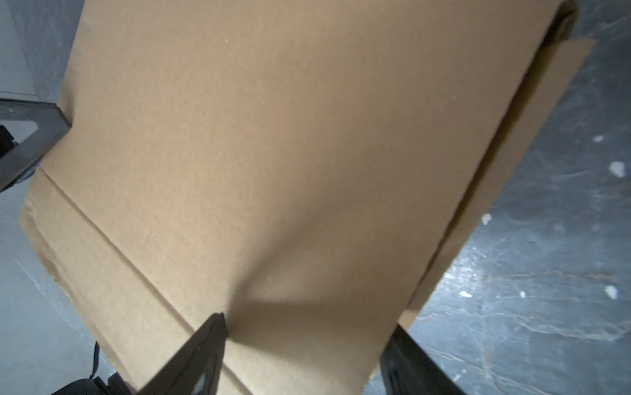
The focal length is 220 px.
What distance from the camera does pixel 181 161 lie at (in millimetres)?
105

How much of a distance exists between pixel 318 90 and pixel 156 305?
123 mm

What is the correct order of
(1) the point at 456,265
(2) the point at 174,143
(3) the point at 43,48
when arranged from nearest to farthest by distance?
1. (2) the point at 174,143
2. (1) the point at 456,265
3. (3) the point at 43,48

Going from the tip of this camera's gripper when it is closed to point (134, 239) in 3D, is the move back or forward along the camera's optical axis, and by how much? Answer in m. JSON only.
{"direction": "forward", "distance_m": 0.025}

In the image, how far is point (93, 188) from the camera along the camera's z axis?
13.8cm

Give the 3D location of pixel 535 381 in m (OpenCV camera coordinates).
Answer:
(0.140, 0.102, 0.132)

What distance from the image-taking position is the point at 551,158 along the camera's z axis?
0.108m

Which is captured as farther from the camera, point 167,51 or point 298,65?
point 167,51

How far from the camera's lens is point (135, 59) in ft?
0.405

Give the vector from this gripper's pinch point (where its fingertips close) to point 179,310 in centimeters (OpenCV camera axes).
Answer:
(-5.8, 0.0, 1.2)

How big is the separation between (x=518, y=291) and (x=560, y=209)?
47 mm

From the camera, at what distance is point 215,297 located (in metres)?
0.098

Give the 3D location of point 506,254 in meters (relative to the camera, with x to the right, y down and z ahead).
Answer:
(0.116, 0.030, 0.125)

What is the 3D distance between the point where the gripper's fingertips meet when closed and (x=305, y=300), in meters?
0.019

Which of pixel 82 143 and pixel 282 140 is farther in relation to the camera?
pixel 82 143

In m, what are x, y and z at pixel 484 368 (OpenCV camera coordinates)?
(0.119, 0.103, 0.144)

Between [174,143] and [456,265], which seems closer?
[174,143]

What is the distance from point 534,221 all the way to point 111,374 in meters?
0.543

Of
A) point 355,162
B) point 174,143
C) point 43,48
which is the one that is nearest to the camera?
point 355,162

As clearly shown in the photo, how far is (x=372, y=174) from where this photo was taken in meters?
0.075

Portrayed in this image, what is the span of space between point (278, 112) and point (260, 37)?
0.100ft

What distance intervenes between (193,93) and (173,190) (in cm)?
4.3

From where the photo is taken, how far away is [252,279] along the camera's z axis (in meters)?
0.091

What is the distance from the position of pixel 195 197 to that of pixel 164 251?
0.106ft

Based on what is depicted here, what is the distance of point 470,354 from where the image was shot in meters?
0.146

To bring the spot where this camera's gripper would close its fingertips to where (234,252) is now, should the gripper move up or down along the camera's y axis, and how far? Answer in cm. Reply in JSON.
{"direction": "up", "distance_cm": 2.9}

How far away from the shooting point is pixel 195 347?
0.240 ft
